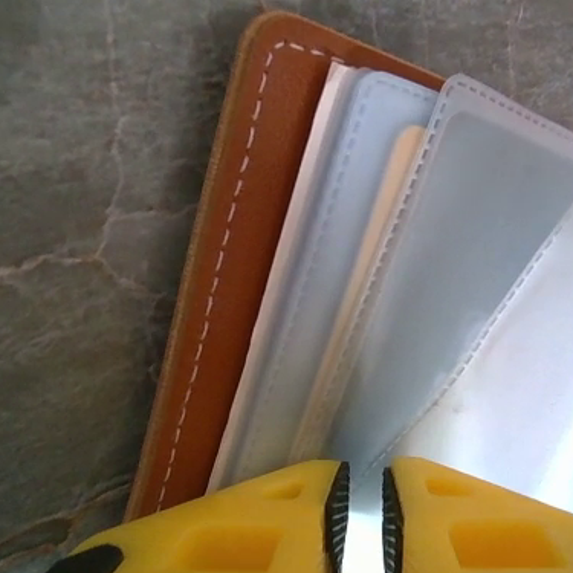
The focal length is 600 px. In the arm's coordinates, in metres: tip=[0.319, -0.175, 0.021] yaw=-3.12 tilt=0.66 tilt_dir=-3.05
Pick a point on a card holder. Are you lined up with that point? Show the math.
Card holder: at (231, 277)
Going straight down, the gripper lands at: (341, 465)
Gap right in the picture: about -0.014 m
Gap up in the picture: about 0.037 m
Picture right, in the arm's axes = (cos(yaw), sin(yaw)) = (cos(-3.12), sin(-3.12)) = (-1.000, -0.022)
Picture up, in the arm's axes = (-sin(yaw), cos(yaw)) = (0.022, -1.000)
Move = gap right * picture right + gap up * picture up = -0.014 * (-1.000, -0.022) + 0.037 * (0.022, -1.000) = (0.015, -0.037) m
Goal = tip + move = (0.319, -0.175) + (0.015, -0.037) = (0.334, -0.212) m
Distance to move = sqrt(0.015^2 + (-0.037)^2) = 0.040 m
Lined up (within 0.02 m)? 0.040 >= 0.02, so no
